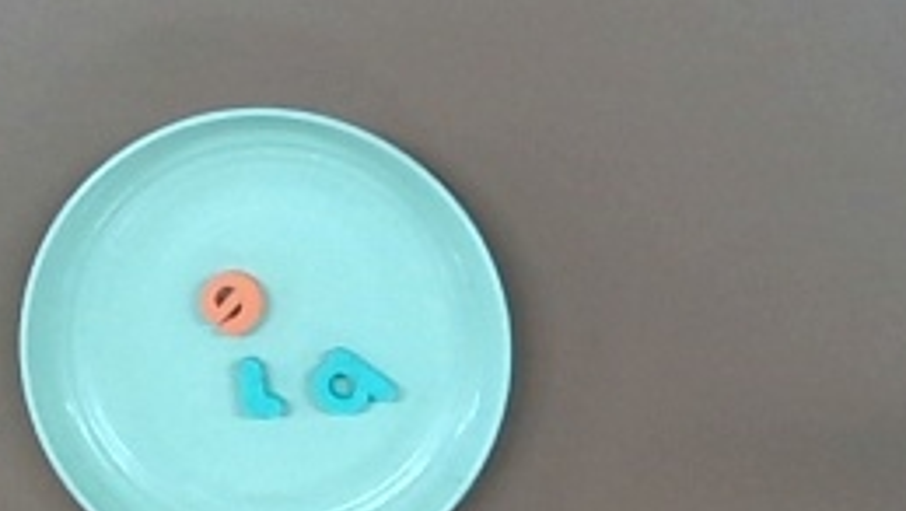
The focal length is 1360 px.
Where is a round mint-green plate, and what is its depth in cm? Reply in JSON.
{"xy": [124, 432], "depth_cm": 56.9}
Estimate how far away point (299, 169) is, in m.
0.547
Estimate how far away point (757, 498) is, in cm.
57.6
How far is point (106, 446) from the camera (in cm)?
56.7
